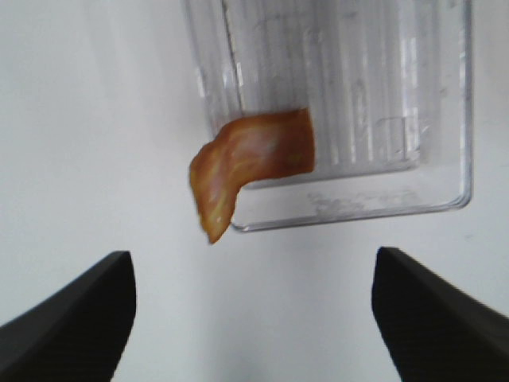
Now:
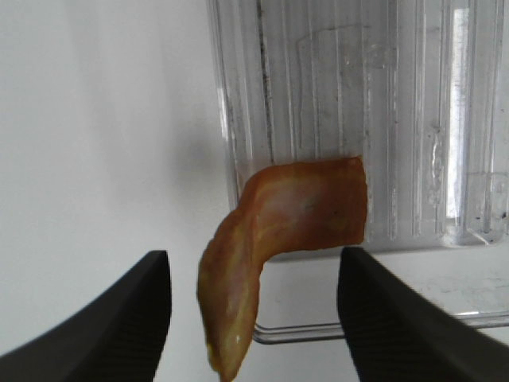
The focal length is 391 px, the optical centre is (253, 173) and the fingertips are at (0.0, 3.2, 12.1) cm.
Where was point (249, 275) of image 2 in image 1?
[227, 186]
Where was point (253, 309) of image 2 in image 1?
[230, 207]
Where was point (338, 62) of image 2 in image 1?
[285, 41]
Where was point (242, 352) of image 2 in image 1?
[223, 228]
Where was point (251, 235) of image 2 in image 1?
[227, 162]
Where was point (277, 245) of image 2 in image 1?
[250, 175]
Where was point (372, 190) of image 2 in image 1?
[317, 133]
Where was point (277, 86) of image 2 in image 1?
[241, 59]
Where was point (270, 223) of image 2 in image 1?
[244, 159]
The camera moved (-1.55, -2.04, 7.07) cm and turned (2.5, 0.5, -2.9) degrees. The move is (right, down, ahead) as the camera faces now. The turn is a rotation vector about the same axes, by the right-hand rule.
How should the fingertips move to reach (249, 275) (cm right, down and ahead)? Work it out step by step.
Same point in image 1: (227, 186)
Lens distortion: small
With the camera's turn undone = (227, 186) rotated by (-2.5, -0.5, 2.9) degrees = (222, 202)
Shift in y = 202 - 275 = -73 px
Pixels from centre = 202 - 173 = 29 px
Depth = (focal length · move down - pixels from centre · move ahead) / shift = (391 · (-2.04) - 29 · 7.07) / (-73) = (-797.64 - 205.03) / (-73) = -1002.67 / (-73) = 13.7 cm
Right of the camera = (x - centre x) · depth / focal length = (249 - 253) · 13.7 / 391 = -0.1 cm
Down from the camera = (y - centre y) · depth / focal length = (275 - 173) · 13.7 / 391 = 3.6 cm
From the fingertips = (right, down, depth) - fingertips = (-0.1, 3.6, 13.7) - (0.0, 3.2, 12.1) = (-0.1, 0.4, 1.6) cm
Between the fingers? maybe
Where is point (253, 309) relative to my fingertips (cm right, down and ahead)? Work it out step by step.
Same point in image 1: (230, 207)
Lens distortion: small
With the camera's turn undone = (230, 207) rotated by (-2.5, -0.5, 2.9) degrees = (224, 223)
Shift in y = 223 - 309 = -86 px
Pixels from centre = 223 - 173 = 50 px
Depth = (focal length · move down - pixels from centre · move ahead) / shift = (391 · (-2.04) - 50 · 7.07) / (-86) = (-797.64 - 353.5) / (-86) = -1151.14 / (-86) = 13.4 cm
Right of the camera = (x - centre x) · depth / focal length = (253 - 253) · 13.4 / 391 = 0.0 cm
Down from the camera = (y - centre y) · depth / focal length = (309 - 173) · 13.4 / 391 = 4.7 cm
From the fingertips = (right, down, depth) - fingertips = (0.0, 4.7, 13.4) - (0.0, 3.2, 12.1) = (0.0, 1.5, 1.3) cm
Between the fingers? no
